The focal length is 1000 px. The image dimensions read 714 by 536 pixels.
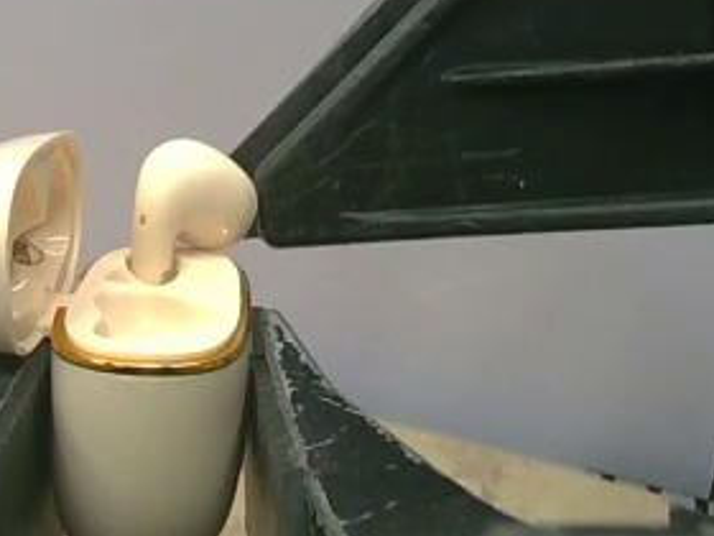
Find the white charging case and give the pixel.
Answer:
(146, 437)

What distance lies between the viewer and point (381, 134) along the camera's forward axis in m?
0.153

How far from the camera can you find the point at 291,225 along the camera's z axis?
151 mm

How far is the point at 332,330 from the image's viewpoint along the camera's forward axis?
779 mm

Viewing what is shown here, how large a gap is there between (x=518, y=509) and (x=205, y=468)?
574mm

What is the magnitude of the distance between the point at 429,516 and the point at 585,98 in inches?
3.72

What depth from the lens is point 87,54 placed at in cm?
74.2

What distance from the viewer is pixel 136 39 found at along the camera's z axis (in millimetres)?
726

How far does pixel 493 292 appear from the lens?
72.9 cm

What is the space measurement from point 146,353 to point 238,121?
638 mm

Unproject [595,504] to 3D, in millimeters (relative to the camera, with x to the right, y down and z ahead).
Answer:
(149, 148, 676)

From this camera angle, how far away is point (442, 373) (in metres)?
0.766

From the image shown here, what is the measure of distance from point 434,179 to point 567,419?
24.59 inches

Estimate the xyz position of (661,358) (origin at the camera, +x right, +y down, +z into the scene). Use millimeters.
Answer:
(203, 59, 714)

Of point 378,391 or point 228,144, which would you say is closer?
point 228,144

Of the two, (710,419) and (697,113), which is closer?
(697,113)

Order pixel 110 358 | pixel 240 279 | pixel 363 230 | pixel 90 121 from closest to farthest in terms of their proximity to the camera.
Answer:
1. pixel 110 358
2. pixel 240 279
3. pixel 363 230
4. pixel 90 121

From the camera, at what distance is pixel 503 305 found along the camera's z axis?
2.399 feet
